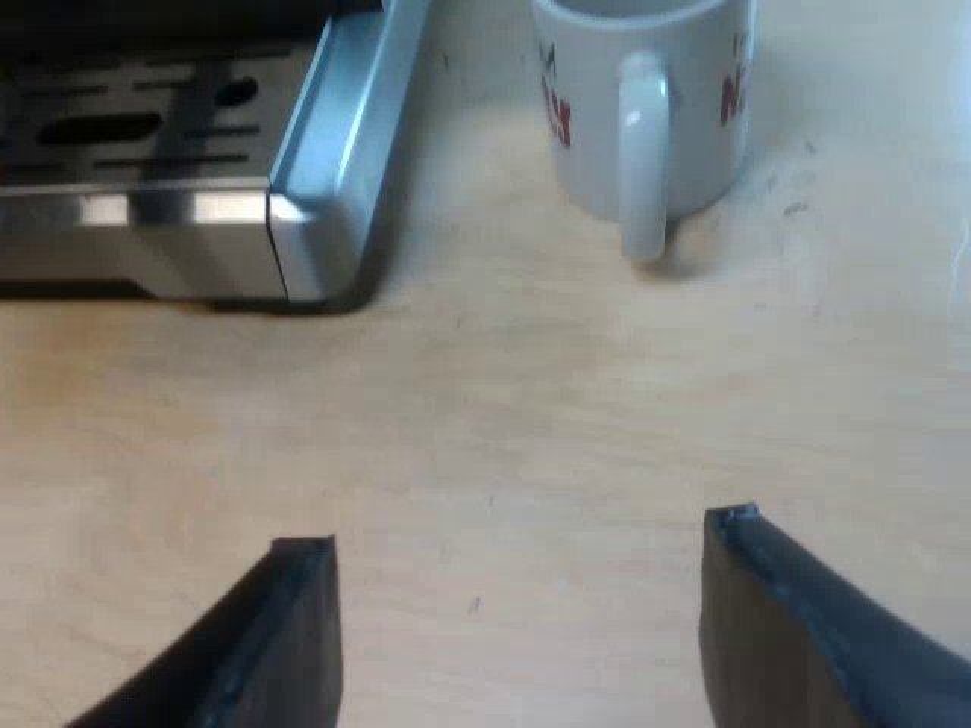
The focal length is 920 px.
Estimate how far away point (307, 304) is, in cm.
38.3
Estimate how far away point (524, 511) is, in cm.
31.3
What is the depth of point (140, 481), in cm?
34.5
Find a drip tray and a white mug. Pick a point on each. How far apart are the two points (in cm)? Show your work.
Drip tray: pixel (204, 170), depth ≈ 35.0 cm
White mug: pixel (645, 76), depth ≈ 30.4 cm
Offset across the image ≈ 16.0 cm
Depth offset = 35.0 - 30.4 = 4.6 cm
Distance = √(offset across the image² + depth offset²) = √(16.0² + 4.6²) = 16.6 cm
